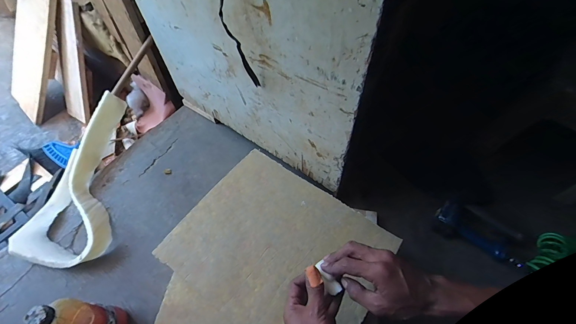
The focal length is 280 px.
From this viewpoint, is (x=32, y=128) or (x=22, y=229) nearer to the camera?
(x=22, y=229)

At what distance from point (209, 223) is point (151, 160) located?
35.0cm

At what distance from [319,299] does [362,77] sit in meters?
0.32

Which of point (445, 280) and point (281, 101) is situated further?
point (281, 101)

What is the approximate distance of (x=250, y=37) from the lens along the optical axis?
499 millimetres

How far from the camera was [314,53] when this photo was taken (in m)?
0.43

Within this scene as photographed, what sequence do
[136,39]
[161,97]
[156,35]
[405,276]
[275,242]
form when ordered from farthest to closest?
[161,97]
[136,39]
[156,35]
[275,242]
[405,276]

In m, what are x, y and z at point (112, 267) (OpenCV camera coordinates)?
(-0.405, 0.244, 0.650)

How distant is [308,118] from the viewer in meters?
0.56

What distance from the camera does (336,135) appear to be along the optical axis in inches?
21.39

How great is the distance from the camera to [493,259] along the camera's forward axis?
0.65 metres

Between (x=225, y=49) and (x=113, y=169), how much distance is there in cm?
50.1

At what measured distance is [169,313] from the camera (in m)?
0.54

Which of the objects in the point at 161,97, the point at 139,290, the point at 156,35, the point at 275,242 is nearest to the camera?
the point at 275,242

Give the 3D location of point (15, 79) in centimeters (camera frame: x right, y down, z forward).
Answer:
(-101.6, -30.8, 105.0)

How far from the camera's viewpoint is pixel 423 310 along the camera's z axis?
35.3 cm

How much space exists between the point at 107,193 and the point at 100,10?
0.53 meters

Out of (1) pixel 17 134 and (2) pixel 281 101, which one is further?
(1) pixel 17 134

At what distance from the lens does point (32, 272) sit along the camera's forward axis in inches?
24.98

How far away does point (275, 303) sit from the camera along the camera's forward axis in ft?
1.65

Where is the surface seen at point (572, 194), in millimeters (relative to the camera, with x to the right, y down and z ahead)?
(699, 79, 693)

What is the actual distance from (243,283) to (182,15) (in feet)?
1.81

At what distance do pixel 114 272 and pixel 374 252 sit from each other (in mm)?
593
